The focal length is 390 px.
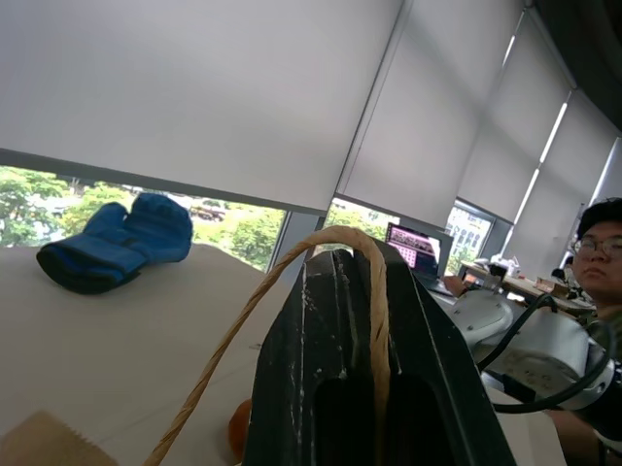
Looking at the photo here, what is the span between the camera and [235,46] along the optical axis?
841 millimetres

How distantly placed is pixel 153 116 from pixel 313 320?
31.73 inches

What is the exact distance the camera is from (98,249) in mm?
567

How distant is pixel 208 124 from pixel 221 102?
60mm

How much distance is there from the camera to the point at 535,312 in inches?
12.73

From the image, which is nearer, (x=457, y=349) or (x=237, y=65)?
(x=457, y=349)

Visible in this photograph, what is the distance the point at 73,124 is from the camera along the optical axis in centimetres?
66.2

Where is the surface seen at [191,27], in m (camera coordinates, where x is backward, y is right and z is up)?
(-0.759, -0.237, 0.412)

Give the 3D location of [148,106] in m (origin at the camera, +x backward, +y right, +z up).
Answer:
(-0.750, -0.320, 0.251)

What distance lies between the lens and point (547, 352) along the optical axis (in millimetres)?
296

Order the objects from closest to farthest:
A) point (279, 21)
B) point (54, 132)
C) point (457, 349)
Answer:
point (457, 349) < point (54, 132) < point (279, 21)

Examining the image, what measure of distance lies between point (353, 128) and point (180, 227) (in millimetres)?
629

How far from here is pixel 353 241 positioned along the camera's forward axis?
0.08m

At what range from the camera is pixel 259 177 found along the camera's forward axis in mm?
988

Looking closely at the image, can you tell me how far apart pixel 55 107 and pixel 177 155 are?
23.6 cm

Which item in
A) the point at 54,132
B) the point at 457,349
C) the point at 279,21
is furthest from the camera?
the point at 279,21

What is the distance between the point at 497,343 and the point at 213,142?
74.2 centimetres

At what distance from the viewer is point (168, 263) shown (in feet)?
2.46

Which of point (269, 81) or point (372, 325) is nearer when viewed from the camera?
point (372, 325)

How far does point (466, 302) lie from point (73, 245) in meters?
0.53

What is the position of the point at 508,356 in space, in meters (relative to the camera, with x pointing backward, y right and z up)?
(-0.310, 0.161, -0.100)

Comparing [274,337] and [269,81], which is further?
[269,81]

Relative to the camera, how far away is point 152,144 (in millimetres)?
771
